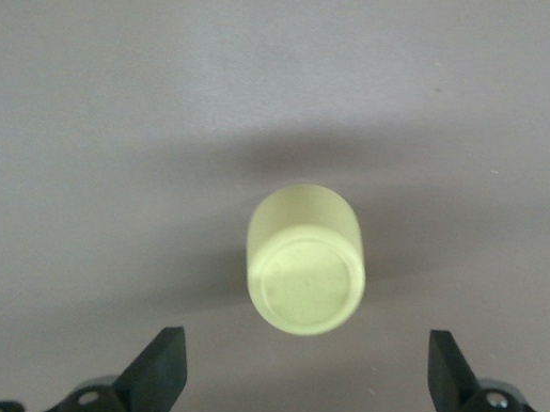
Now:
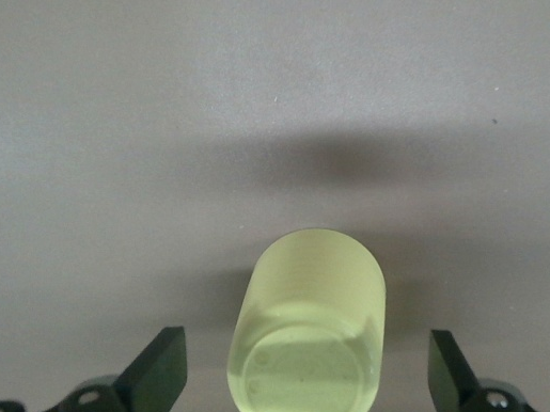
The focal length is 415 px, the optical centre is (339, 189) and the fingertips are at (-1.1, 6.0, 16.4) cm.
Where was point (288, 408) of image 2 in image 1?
[299, 304]
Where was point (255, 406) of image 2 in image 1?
[274, 306]
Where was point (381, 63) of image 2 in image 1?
[347, 46]
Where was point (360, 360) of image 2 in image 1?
[349, 262]
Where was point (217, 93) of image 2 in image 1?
[211, 75]
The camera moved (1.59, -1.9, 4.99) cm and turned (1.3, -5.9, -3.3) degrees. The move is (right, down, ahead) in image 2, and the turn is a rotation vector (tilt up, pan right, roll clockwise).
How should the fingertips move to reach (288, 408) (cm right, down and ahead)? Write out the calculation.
Match in image 1: (299, 304)
Lens distortion: small
With the camera's turn undone = (299, 304) rotated by (-1.3, 5.9, 3.3) degrees = (335, 312)
Parallax in y = 312 - 408 = -96 px
Pixels from centre = 312 - 189 = 123 px
Depth = (focal length · move down - pixels from centre · move ahead) / parallax = (415 · (-1.9) - 123 · 4.99) / (-96) = (-788.5 - 613.77) / (-96) = -1402.27 / (-96) = 14.6 cm
Right of the camera = (x - centre x) · depth / focal length = (288 - 339) · 14.6 / 415 = -1.8 cm
Down from the camera = (y - centre y) · depth / focal length = (408 - 189) · 14.6 / 415 = 7.7 cm
Offset = (right, down, depth) - fingertips = (-1.8, 7.7, 14.6) - (-1.1, 6.0, 16.4) = (-0.7, 1.7, -1.8) cm
Would the fingertips close on that exact spot? maybe
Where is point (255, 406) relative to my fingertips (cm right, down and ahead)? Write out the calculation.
Match in image 1: (274, 306)
Lens distortion: small
With the camera's turn undone = (274, 306) rotated by (-1.3, 5.9, 3.3) degrees = (310, 312)
Parallax in y = 312 - 406 = -94 px
Pixels from centre = 312 - 189 = 123 px
Depth = (focal length · move down - pixels from centre · move ahead) / parallax = (415 · (-1.9) - 123 · 4.99) / (-94) = (-788.5 - 613.77) / (-94) = -1402.27 / (-94) = 14.9 cm
Right of the camera = (x - centre x) · depth / focal length = (255 - 339) · 14.9 / 415 = -3.0 cm
Down from the camera = (y - centre y) · depth / focal length = (406 - 189) · 14.9 / 415 = 7.8 cm
Offset = (right, down, depth) - fingertips = (-3.0, 7.8, 14.9) - (-1.1, 6.0, 16.4) = (-1.9, 1.8, -1.5) cm
Would the fingertips close on that exact spot? maybe
